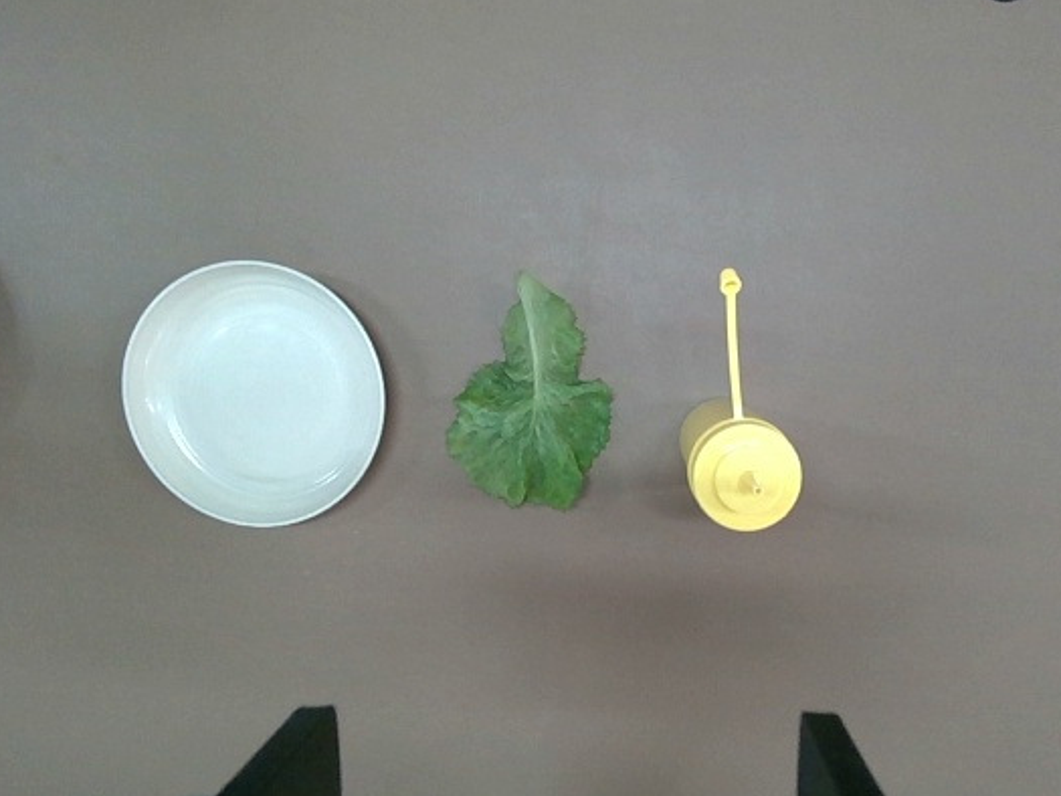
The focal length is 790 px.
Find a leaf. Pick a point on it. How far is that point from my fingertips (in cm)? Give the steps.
Where the fingertips would meet: pixel (575, 732), depth ≈ 16.4 cm
Leaf: pixel (530, 429), depth ≈ 59.2 cm
Ahead = object depth − fingertip depth = 59.2 − 16.4 = 42.8 cm
Right of the fingertips ≈ -6.2 cm
Down from the fingertips ≈ -7.4 cm
Distance = √(ahead² + right² + down²) = √(42.8² + (-6.2)² + (-7.4)²) = 43.9 cm
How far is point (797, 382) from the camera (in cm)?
59.2
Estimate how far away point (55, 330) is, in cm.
59.9
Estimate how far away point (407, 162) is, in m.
0.576
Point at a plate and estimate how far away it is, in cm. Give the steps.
Pixel: (251, 372)
Edges: (252, 261), (252, 524)
Size in the image = 524 − 261 = 263 px
Physical size ≈ 19.8 cm
Distance = focal length × physical size ÷ size in the image = 790 × 19.8 ÷ 263 = 59.5 cm
